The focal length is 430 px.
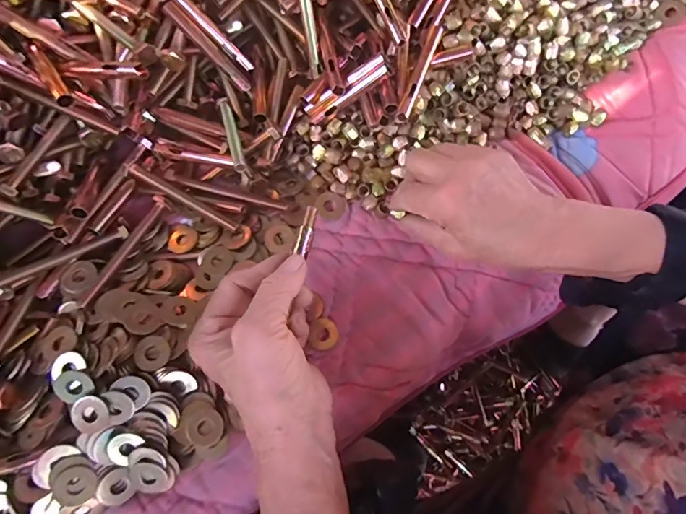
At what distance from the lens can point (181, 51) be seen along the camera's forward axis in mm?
374

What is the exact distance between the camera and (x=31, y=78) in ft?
1.107

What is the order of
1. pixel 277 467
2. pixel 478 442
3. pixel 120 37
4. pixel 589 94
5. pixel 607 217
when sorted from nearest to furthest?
pixel 277 467 → pixel 607 217 → pixel 120 37 → pixel 589 94 → pixel 478 442

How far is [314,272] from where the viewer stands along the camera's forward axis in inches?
13.87

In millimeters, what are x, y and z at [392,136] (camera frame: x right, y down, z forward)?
(43, -104, 367)

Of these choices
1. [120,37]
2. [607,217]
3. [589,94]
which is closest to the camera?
[607,217]

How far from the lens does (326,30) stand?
376 mm

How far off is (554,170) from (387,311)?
19.2 cm

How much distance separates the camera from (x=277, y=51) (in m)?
0.405

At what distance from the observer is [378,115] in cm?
36.2

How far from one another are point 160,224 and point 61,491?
199 millimetres

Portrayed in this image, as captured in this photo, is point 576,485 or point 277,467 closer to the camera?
point 277,467

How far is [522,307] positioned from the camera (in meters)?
0.368

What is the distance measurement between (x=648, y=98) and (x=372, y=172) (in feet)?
0.849

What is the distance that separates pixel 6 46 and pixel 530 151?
41.8 centimetres

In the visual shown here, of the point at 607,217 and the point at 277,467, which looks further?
the point at 607,217

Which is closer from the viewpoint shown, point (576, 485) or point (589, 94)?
point (576, 485)

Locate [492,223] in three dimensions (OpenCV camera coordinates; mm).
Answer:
(99, -22, 278)

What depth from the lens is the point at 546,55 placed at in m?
0.371

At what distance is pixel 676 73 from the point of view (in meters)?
0.359

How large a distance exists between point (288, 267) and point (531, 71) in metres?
0.287

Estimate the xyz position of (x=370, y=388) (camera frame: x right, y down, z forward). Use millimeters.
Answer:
(21, 99, 324)

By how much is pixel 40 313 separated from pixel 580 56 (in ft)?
1.642
